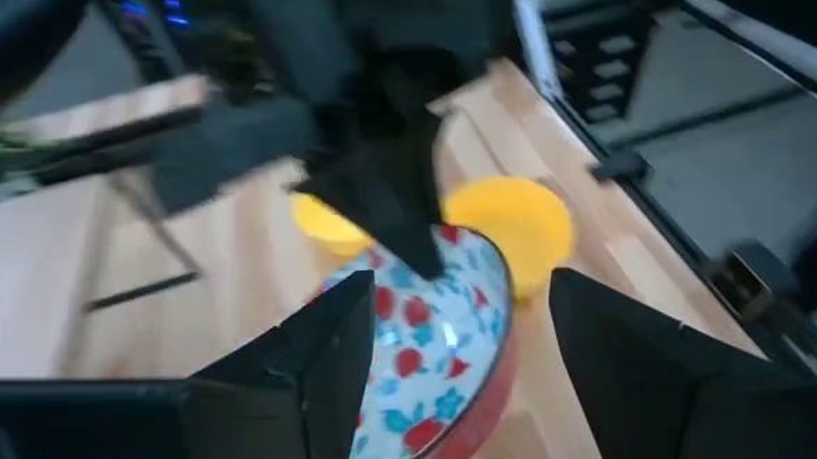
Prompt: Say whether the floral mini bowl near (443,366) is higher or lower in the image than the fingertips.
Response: The floral mini bowl near (443,366) is lower in the image.

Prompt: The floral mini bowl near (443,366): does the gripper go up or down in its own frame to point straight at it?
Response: To aim directly at the floral mini bowl near (443,366), the end effector must shift, in its own frame, down.

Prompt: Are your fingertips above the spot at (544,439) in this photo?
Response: Yes.

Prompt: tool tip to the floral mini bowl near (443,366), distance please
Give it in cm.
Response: The fingertips are 10.8 cm from the floral mini bowl near (443,366).

